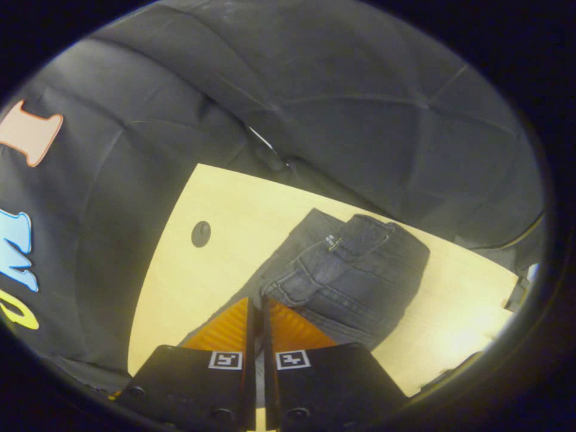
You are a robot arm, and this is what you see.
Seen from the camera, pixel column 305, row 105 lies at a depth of 15 inches.
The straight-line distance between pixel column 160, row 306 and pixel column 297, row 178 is 31 inches.
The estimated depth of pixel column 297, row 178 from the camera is 34 inches.
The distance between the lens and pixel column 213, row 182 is 15 inches.
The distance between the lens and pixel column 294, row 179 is 35 inches.
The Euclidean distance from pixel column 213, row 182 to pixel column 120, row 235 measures 13 inches.
